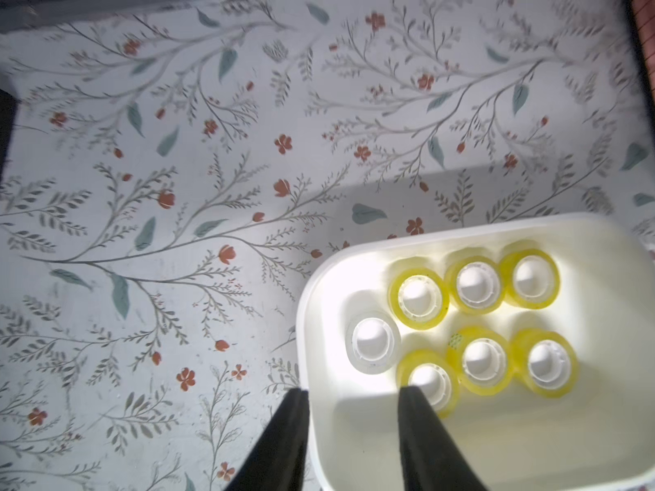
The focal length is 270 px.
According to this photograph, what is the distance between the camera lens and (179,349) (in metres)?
0.25

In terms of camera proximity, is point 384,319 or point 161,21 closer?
point 384,319

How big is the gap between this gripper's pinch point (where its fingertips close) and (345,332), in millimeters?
148

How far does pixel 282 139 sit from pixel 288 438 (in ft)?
0.79

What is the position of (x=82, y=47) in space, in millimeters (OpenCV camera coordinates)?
(-234, -179, 286)

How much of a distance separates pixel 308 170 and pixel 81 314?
235mm

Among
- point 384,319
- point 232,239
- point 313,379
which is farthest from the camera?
point 232,239

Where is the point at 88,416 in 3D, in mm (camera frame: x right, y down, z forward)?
(-204, 137, 254)

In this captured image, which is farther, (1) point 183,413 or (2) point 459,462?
(1) point 183,413

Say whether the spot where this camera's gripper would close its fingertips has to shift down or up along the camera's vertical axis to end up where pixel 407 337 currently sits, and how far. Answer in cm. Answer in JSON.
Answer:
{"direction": "down", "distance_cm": 2.6}

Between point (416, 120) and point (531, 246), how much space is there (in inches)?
5.89

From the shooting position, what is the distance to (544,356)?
0.23 m

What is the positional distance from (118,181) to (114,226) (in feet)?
0.13

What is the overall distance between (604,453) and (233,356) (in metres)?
0.28

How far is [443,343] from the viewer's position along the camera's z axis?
23.4 cm

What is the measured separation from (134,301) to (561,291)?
383mm

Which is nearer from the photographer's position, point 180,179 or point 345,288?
point 345,288

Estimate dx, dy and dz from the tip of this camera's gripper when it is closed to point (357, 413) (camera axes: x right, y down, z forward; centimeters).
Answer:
(1.9, 8.5, 14.0)

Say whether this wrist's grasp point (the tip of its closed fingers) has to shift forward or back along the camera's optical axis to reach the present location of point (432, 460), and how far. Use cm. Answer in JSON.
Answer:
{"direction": "back", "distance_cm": 3.3}

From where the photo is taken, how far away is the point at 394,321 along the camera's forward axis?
0.776ft

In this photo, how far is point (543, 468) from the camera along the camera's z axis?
17.2 cm

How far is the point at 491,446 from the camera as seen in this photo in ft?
0.65

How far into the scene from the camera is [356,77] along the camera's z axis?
0.27m

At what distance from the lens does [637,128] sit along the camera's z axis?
0.783 feet

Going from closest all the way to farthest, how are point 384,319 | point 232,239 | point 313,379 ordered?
point 313,379
point 384,319
point 232,239

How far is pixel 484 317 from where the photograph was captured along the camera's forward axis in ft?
0.77

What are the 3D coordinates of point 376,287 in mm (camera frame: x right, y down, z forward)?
(44, 35, 243)
